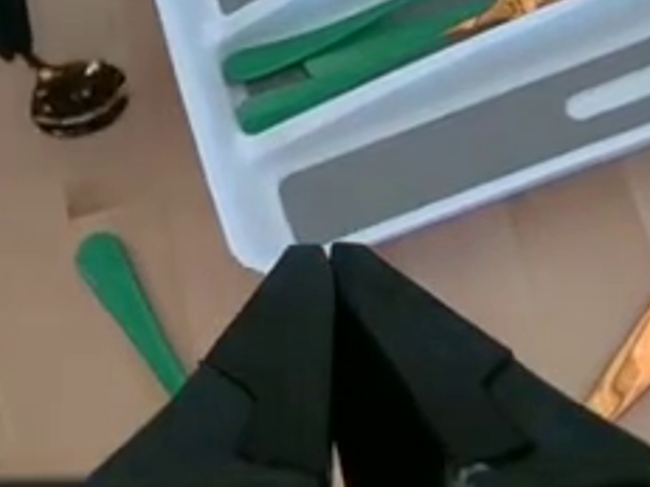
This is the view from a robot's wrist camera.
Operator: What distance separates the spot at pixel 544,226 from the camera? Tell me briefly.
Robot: 377 mm or so.
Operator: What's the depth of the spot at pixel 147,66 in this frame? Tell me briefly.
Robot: About 430 mm from the camera.
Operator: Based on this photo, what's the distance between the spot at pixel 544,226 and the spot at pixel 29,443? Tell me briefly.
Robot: Just about 235 mm.
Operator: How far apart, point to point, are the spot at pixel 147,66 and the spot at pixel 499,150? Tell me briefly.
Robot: 170 mm or so.
